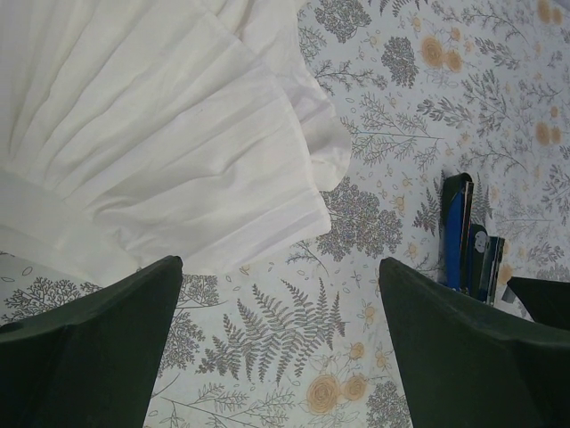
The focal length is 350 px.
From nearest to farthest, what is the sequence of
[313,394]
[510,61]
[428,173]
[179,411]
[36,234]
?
[36,234], [179,411], [313,394], [428,173], [510,61]

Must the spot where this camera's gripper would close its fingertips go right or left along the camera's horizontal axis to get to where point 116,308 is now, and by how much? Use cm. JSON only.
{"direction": "left", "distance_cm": 4.3}

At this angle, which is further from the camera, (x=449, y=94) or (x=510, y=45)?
(x=510, y=45)

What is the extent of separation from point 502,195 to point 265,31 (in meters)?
0.408

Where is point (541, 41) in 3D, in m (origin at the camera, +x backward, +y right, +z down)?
(-0.555, 0.413, -0.287)

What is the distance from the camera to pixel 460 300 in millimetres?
95

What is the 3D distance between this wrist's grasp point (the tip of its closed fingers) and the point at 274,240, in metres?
0.157

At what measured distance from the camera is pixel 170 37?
25.7 centimetres

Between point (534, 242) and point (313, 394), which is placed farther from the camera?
point (534, 242)

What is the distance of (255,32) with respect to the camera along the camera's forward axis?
11.38 inches

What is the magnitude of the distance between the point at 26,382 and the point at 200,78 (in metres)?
0.252

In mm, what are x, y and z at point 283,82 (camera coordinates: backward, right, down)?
(-321, -3, -126)

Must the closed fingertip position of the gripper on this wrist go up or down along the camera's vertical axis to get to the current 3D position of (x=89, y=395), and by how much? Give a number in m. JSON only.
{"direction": "down", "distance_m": 0.023}

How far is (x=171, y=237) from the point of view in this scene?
0.255m

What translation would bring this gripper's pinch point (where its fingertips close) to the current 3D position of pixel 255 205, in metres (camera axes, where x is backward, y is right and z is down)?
(-0.146, -0.023, -0.030)

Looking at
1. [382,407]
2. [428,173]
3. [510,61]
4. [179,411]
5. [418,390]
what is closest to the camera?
[418,390]

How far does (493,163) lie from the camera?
490mm

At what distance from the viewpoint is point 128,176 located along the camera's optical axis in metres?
0.249

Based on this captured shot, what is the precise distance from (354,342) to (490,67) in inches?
16.96

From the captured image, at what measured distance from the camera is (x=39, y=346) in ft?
0.213

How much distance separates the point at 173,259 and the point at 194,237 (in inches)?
4.91

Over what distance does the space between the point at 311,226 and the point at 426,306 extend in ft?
0.743

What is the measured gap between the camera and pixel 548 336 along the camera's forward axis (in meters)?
0.066

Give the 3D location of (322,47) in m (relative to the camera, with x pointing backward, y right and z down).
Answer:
(-0.362, 0.038, -0.180)

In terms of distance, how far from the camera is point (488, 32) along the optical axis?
1.613 ft

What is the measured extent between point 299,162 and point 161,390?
223 mm

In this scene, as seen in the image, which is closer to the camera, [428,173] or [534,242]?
[428,173]
